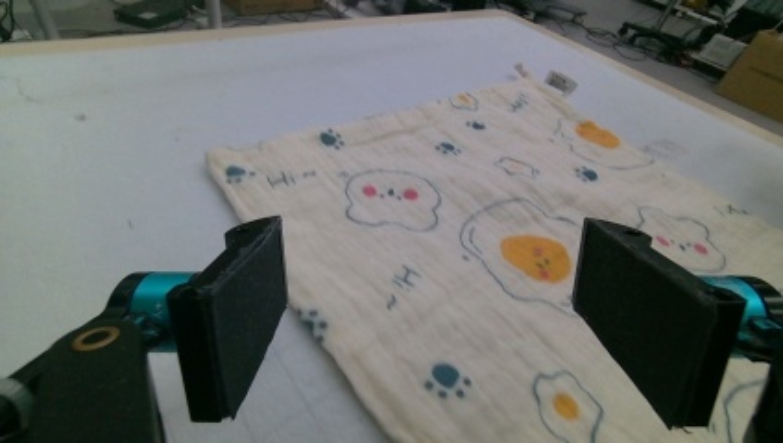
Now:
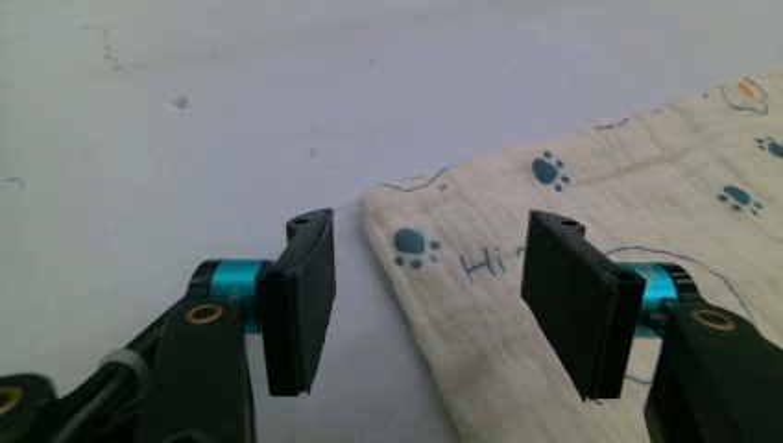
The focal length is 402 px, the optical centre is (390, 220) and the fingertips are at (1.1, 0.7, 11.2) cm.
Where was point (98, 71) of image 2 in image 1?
[13, 102]
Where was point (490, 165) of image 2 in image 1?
[292, 137]
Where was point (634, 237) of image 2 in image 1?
[379, 166]
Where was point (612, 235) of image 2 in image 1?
[366, 166]
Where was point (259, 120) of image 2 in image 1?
[140, 125]
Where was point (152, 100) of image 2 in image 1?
[58, 117]
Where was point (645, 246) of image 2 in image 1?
[384, 169]
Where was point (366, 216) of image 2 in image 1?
[209, 162]
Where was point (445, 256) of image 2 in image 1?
[257, 177]
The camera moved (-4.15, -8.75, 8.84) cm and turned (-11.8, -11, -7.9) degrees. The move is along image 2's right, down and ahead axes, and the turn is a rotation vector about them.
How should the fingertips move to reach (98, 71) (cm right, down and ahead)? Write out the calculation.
Match in image 1: (13, 102)
Lens distortion: small
Without the rotation = (13, 102) rotated by (11.8, 11, 7.9) degrees = (134, -15)
Shift in y = -15 − 71 = -86 px
Pixels from centre = -15 − 220 = -235 px
Depth = (focal length × move down − pixels from centre × move ahead) / shift = (402 × (-8.75) − (-235) × 8.84) / (-86) = (-3517.5 − (-2077.4)) / (-86) = -1440.1 / (-86) = 16.7 cm
Right of the camera ≈ -12.3 cm
Down from the camera ≈ -6.3 cm
From the fingertips = (right, down, depth) − fingertips = (-12.3, -6.3, 16.7) − (1.1, 0.7, 11.2) = (-13.4, -7.0, 5.5) cm
Between the fingers? no
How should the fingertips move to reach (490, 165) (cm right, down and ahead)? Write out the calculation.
Match in image 1: (292, 137)
Lens distortion: small
Without the rotation = (292, 137) rotated by (11.8, 11, 7.9) degrees = (386, 41)
Shift in y = 41 − 165 = -124 px
Pixels from centre = 41 − 220 = -179 px
Depth = (focal length × move down − pixels from centre × move ahead) / shift = (402 × (-8.75) − (-179) × 8.84) / (-124) = (-3517.5 − (-1582.36)) / (-124) = -1935.14 / (-124) = 15.6 cm
Right of the camera = (x − centre x) × depth / focal length = (490 − 390) × 15.6 / 402 = 3.9 cm
Down from the camera = (y − centre y) × depth / focal length = (165 − 220) × 15.6 / 402 = -2.1 cm
From the fingertips = (right, down, depth) − fingertips = (3.9, -2.1, 15.6) − (1.1, 0.7, 11.2) = (2.8, -2.8, 4.4) cm
Between the fingers? no
